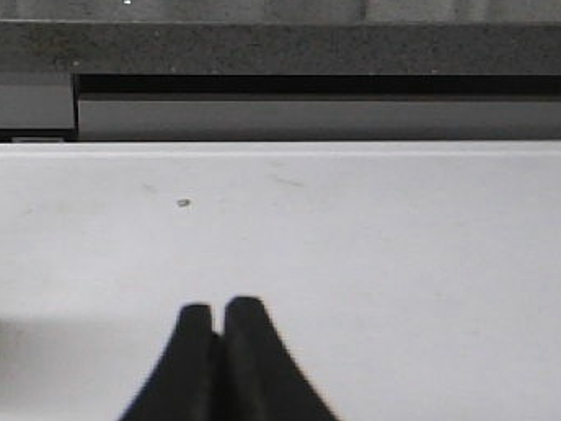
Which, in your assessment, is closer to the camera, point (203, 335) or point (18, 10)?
point (203, 335)

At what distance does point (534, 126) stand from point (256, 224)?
0.835 feet

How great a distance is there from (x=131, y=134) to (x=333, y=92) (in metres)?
0.16

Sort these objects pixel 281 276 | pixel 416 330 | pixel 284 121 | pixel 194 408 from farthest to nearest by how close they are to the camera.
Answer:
pixel 284 121, pixel 281 276, pixel 416 330, pixel 194 408

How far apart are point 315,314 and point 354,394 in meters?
0.06

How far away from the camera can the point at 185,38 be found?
0.55 meters

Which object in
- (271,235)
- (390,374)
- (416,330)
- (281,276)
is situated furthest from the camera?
(271,235)

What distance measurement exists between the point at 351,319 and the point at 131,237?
0.476 ft

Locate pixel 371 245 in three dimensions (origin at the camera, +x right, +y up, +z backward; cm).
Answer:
(5.4, -2.1, -49.1)

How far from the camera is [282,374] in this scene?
0.304 feet

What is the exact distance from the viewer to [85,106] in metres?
0.59

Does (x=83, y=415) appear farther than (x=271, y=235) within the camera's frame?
No

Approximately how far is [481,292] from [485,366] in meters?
0.06

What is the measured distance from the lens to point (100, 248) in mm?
474

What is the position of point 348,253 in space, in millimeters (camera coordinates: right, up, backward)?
(40, -25, -483)

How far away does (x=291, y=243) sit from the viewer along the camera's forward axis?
48.8 centimetres

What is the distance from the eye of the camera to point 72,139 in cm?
60.6

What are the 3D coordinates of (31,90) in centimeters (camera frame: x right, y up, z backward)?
(-18.5, 8.9, -58.1)

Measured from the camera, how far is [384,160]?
23.25 inches

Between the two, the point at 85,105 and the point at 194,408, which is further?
the point at 85,105

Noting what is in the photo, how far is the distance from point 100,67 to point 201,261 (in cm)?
18.0

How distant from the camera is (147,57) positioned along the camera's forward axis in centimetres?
55.8

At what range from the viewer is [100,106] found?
0.59 metres
